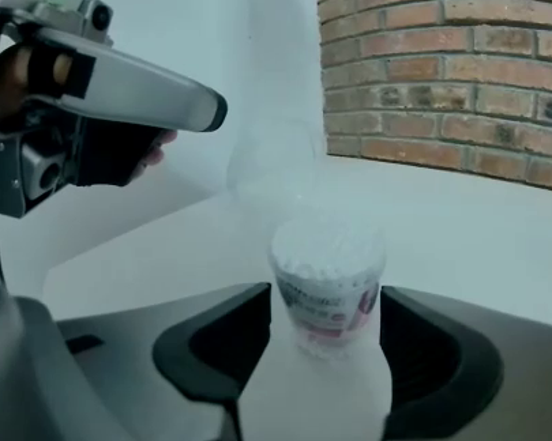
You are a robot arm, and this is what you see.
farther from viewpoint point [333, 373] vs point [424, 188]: point [424, 188]
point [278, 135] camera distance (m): 0.441
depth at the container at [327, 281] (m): 0.074
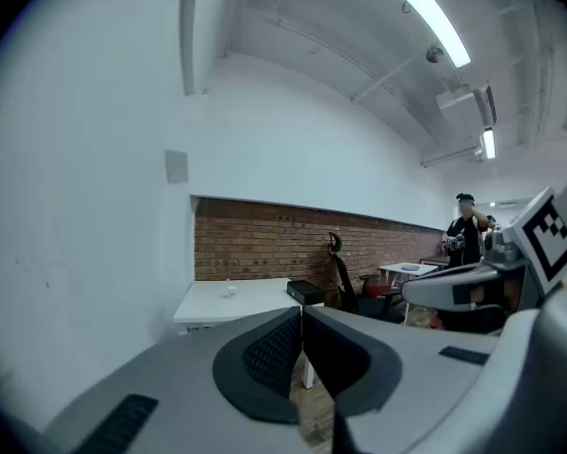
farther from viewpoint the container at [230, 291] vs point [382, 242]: point [382, 242]
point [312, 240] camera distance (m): 1.532
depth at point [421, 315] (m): 1.511
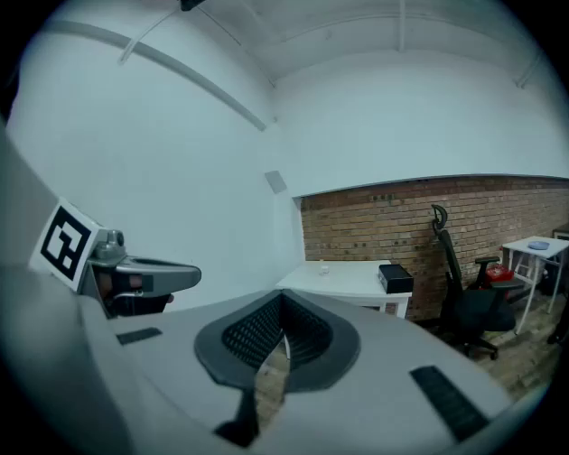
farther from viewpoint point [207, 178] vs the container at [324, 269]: container at [324, 269]
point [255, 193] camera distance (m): 1.078
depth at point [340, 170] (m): 1.076
